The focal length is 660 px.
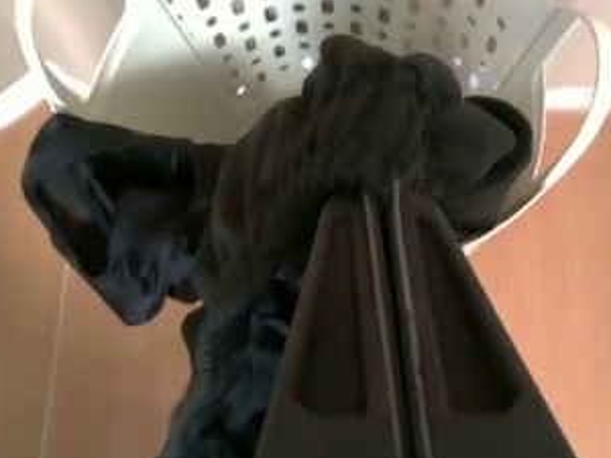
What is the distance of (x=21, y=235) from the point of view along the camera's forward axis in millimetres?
896

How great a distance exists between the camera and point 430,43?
0.724 m

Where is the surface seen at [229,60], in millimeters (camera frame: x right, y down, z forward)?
(-88, -197, 781)

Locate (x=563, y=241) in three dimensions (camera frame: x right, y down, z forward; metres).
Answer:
(0.326, 0.015, 0.823)

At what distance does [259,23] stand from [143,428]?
19.56 inches

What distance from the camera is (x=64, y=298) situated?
0.862 meters

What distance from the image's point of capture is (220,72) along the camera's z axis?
78.5 centimetres

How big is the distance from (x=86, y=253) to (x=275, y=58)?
0.365 m

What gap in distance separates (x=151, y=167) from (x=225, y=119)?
0.319 meters

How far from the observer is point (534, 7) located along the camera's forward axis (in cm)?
56.8

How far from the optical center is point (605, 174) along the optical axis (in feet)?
2.774

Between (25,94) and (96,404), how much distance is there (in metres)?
0.453

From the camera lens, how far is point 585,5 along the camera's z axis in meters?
0.682

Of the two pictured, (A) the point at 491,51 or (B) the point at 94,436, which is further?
(B) the point at 94,436

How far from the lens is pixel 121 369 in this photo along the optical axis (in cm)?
82.6

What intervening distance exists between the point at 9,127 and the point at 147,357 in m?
0.397

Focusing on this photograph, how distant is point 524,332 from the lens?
793mm

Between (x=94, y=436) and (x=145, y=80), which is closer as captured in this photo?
(x=145, y=80)

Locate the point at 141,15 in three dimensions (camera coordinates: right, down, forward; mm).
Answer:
(-156, -205, 642)

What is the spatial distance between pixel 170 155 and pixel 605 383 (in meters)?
0.571
